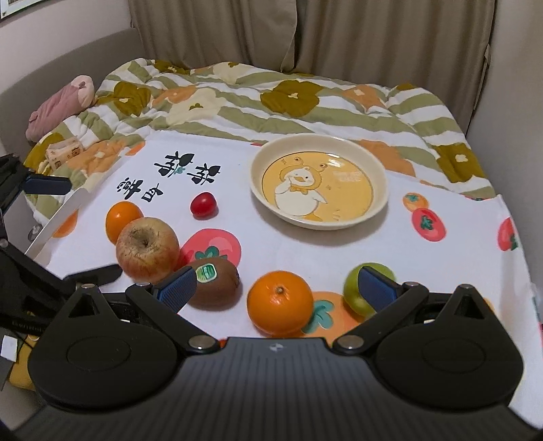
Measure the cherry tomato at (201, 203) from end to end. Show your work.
Physical size ~ 3.1 cm
Endpoints: (197, 195), (208, 216)
Size in pixels = sqrt((208 - 197)**2 + (216 - 195)**2) = 24 px
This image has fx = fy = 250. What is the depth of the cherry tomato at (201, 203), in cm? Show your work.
Depth = focal length * physical size / size in pixels = 250 * 3.1 / 24 = 32.3 cm
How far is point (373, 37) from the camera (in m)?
0.997
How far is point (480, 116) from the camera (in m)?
0.932
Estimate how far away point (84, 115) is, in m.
0.819
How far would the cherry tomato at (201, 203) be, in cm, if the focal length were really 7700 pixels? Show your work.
Depth = focal length * physical size / size in pixels = 7700 * 3.1 / 24 = 994.6 cm
